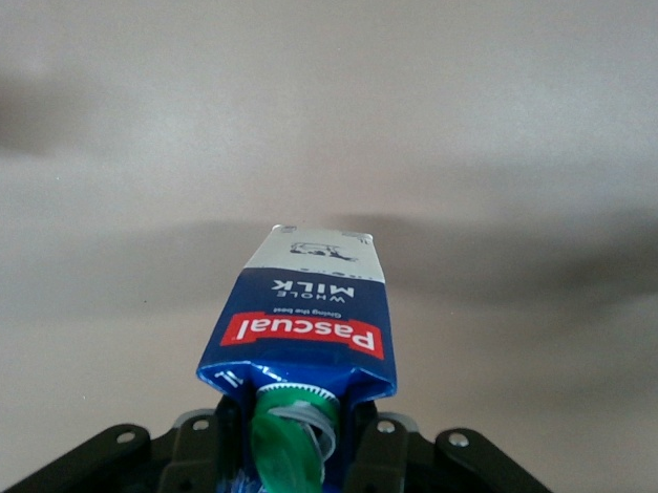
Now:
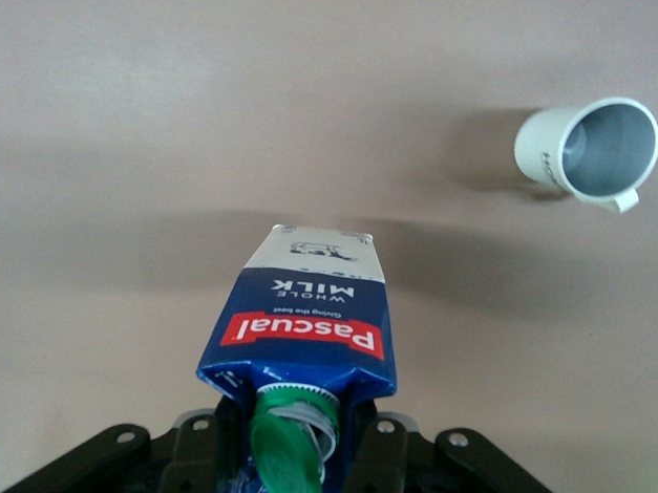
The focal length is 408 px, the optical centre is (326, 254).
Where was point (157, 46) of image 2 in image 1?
[332, 170]
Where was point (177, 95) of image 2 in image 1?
[351, 212]
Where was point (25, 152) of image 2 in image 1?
[202, 278]
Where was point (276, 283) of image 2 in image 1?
moved
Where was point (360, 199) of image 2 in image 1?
[527, 290]
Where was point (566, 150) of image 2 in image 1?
out of view
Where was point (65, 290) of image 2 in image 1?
hidden
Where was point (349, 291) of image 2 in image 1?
moved
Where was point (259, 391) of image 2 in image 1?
moved
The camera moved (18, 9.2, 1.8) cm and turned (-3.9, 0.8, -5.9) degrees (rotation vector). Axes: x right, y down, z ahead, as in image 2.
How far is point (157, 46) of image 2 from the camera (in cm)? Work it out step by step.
In image 1: (332, 170)
Lens distortion: small
Without the rotation = (332, 170) rotated by (3.9, -0.8, 5.9) degrees = (337, 141)
Disparity in x = 337 - 157 = 180 px
Pixels from centre = 337 - 326 = 11 px
Depth = (focal length * move right - pixels from centre * move ahead) / disparity = (408 * 18 - 11 * 1.8) / 180 = (7344 - 19.8) / 180 = 7324.2 / 180 = 40.7 cm
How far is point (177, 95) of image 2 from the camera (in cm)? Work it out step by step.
In image 1: (351, 212)
Lens distortion: small
Without the rotation = (351, 212) rotated by (3.9, -0.8, 5.9) degrees = (351, 186)
Disparity in x = 351 - 177 = 174 px
Pixels from centre = 351 - 326 = 25 px
Depth = (focal length * move right - pixels from centre * move ahead) / disparity = (408 * 18 - 25 * 1.8) / 174 = (7344 - 45) / 174 = 7299 / 174 = 41.9 cm
